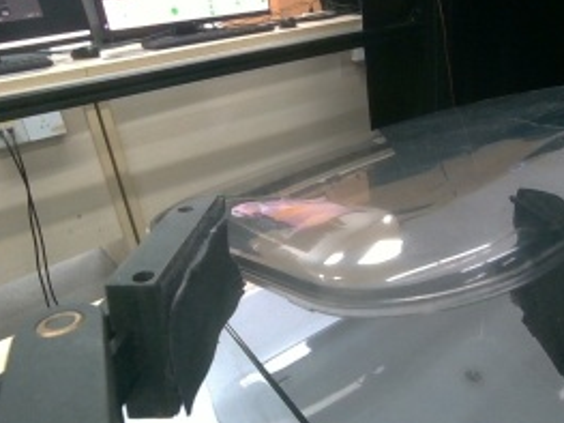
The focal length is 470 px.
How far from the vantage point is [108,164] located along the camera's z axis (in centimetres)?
134.0

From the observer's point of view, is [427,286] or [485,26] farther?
[485,26]

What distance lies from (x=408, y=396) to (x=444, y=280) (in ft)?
0.553

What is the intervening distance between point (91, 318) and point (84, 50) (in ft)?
5.209

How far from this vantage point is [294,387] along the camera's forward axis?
24.4 cm

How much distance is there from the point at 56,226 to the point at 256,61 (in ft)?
2.316

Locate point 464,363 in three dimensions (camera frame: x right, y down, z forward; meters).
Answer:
(0.096, 0.080, 0.238)

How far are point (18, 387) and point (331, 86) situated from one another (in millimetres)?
1682

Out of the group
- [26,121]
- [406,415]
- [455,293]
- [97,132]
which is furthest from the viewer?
[97,132]

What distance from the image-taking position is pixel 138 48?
1.514m

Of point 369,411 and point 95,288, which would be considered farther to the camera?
point 95,288

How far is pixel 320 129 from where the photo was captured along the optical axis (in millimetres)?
1702

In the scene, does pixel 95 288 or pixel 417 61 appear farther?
pixel 95 288

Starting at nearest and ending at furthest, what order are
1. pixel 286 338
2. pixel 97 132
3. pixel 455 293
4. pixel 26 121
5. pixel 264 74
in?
1. pixel 455 293
2. pixel 286 338
3. pixel 26 121
4. pixel 97 132
5. pixel 264 74

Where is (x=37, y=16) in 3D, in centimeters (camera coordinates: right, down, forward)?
(-72.0, -58.0, 142.6)

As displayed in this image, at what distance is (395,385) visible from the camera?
23.4 centimetres

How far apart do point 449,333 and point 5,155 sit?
1.213m

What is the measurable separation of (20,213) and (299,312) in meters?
1.161

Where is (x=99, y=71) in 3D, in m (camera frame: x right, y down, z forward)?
(-0.471, -0.364, 1.247)

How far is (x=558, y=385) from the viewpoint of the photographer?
21.5 centimetres

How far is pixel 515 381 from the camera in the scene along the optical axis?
0.730 feet

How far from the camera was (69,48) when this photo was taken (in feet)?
4.909

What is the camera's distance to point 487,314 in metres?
0.267
